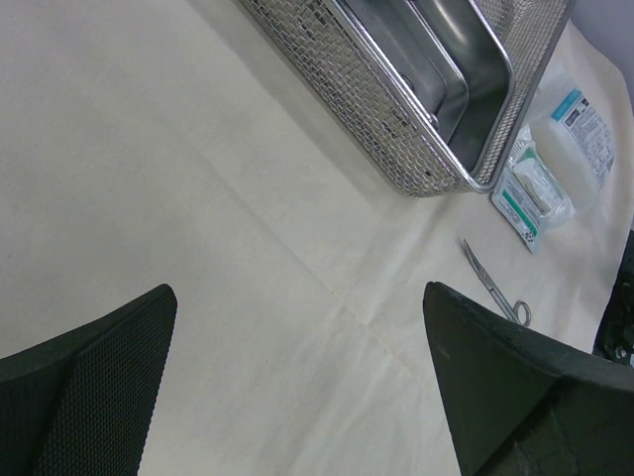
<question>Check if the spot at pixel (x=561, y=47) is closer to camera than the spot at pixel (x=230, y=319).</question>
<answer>No.</answer>
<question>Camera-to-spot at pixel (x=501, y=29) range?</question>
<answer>491 millimeters.</answer>
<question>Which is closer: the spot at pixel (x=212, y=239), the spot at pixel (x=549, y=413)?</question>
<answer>The spot at pixel (x=549, y=413).</answer>
